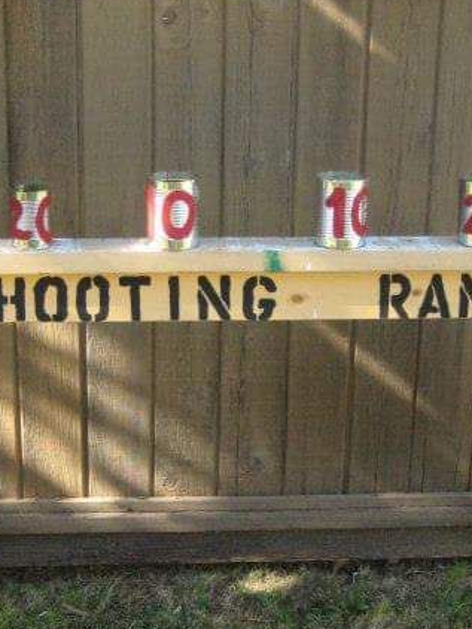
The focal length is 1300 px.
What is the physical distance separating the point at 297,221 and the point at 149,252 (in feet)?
2.96

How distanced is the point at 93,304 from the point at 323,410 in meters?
1.16

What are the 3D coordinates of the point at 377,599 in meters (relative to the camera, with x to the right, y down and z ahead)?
(0.41, 0.82, 3.67)

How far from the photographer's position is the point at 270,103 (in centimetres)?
346

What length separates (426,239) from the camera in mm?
2903

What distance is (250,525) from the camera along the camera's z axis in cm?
375

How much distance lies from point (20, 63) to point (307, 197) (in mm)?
828

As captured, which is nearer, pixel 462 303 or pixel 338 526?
pixel 462 303

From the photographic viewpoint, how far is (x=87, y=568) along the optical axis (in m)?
3.81

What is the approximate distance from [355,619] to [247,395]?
69 centimetres

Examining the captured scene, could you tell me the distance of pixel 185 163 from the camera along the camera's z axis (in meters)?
3.46

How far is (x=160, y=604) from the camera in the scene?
3.63m

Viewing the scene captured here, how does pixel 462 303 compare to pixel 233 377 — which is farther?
pixel 233 377

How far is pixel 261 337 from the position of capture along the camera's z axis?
363 cm

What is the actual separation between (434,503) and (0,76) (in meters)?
1.71

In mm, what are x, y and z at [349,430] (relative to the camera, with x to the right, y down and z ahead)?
(328, 335, 3734)

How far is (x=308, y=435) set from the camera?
12.2 ft

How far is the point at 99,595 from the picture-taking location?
3656 mm

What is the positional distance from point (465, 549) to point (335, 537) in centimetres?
40

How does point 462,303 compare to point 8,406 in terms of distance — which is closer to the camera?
point 462,303

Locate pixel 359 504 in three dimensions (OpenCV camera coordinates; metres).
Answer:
(0.36, 0.56, 3.77)
